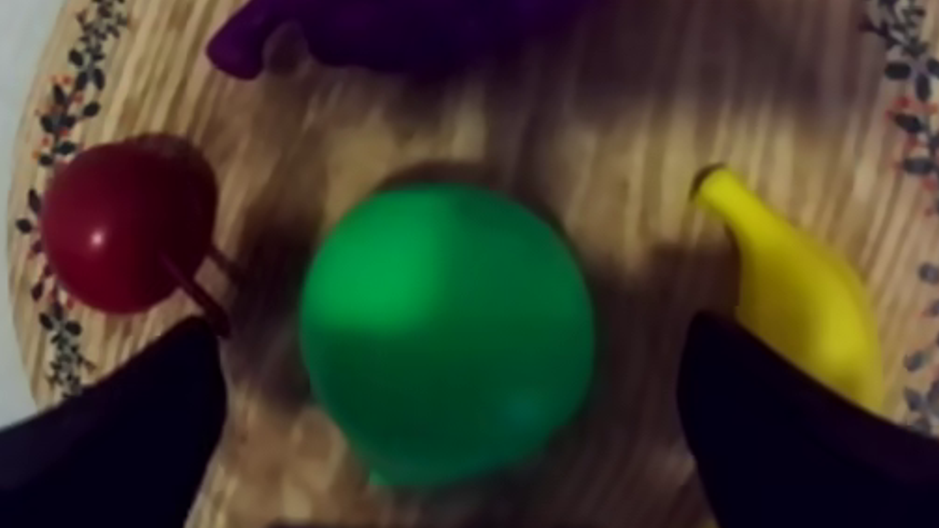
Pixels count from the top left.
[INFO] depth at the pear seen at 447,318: 0.13m
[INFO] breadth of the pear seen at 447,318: 0.06m
